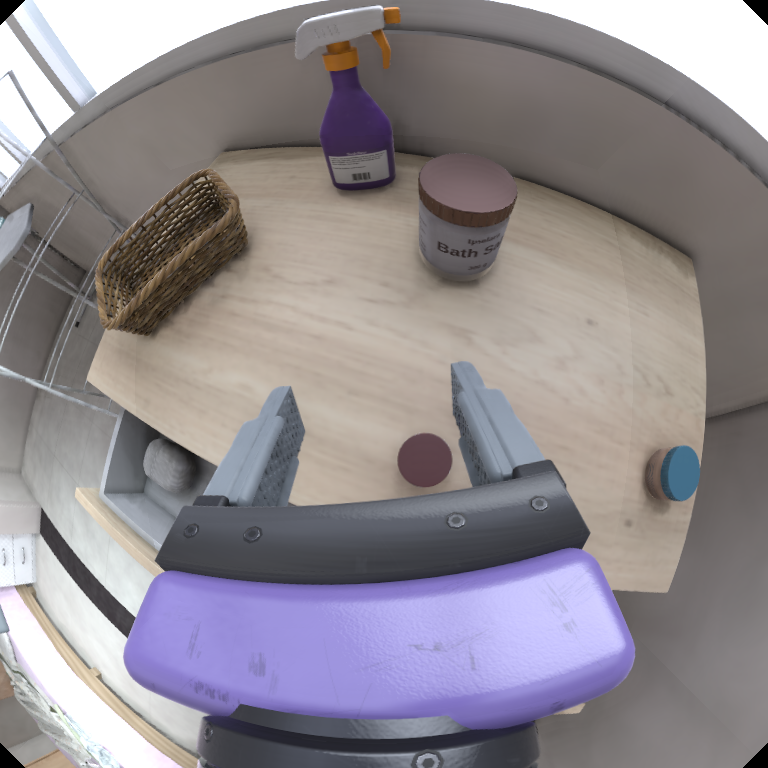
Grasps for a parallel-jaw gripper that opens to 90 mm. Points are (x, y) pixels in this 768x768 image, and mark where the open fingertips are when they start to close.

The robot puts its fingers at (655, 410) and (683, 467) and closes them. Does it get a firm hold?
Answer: No

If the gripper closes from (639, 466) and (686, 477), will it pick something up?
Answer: Yes

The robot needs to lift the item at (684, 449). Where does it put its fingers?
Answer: [[661, 510], [665, 437]]

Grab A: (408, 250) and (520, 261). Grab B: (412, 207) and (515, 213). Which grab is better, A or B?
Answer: B

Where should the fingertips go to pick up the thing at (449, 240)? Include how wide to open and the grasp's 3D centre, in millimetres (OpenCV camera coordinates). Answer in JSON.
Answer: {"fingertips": [[413, 197], [514, 216]], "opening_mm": 90, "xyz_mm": [70, -154, 238]}

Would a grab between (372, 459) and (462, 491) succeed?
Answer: Yes

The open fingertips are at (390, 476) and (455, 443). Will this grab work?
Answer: Yes

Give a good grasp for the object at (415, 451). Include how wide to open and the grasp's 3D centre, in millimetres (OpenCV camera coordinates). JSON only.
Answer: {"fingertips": [[413, 423], [434, 497]], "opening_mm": 58, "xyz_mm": [30, 57, 229]}

